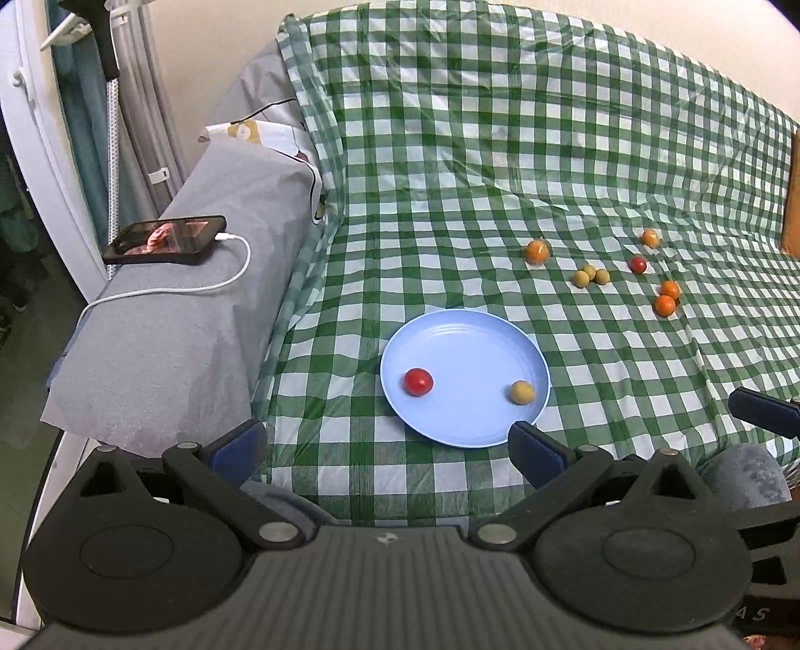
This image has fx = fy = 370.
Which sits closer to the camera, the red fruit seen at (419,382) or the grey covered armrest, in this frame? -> The grey covered armrest.
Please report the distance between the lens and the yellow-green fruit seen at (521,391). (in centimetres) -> 38.6 cm.
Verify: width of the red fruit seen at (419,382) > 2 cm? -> Yep.
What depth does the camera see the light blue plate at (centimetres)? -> 45.4 cm.
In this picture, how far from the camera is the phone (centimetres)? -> 34.8 cm.
